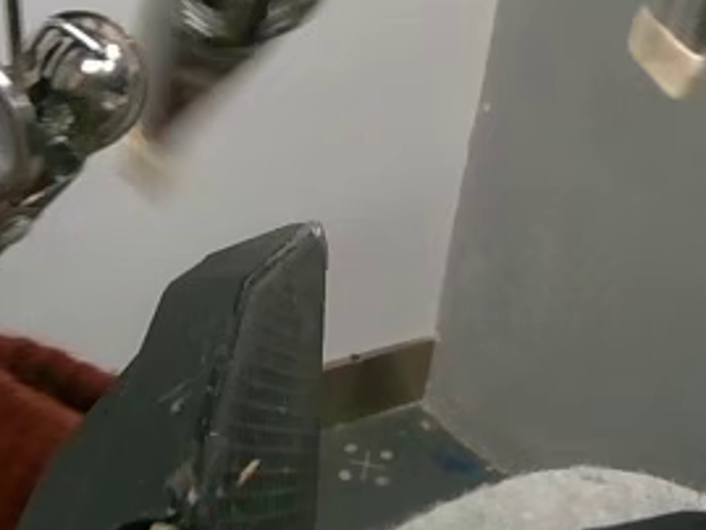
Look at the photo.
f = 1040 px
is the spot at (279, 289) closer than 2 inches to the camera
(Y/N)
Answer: N.
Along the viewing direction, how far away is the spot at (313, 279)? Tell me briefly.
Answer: The depth of the spot at (313, 279) is 4.4 inches.
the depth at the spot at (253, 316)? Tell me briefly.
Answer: The spot at (253, 316) sits 3.4 inches from the camera.
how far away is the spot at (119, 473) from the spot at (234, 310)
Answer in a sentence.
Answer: The vector from the spot at (234, 310) to the spot at (119, 473) has a length of 0.7 inches.
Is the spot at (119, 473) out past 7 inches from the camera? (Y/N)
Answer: N.
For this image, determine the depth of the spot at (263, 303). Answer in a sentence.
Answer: By my estimate, the spot at (263, 303) is 3.5 inches from the camera.
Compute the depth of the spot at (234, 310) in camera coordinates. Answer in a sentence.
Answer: The distance from the camera to the spot at (234, 310) is 3.4 inches.
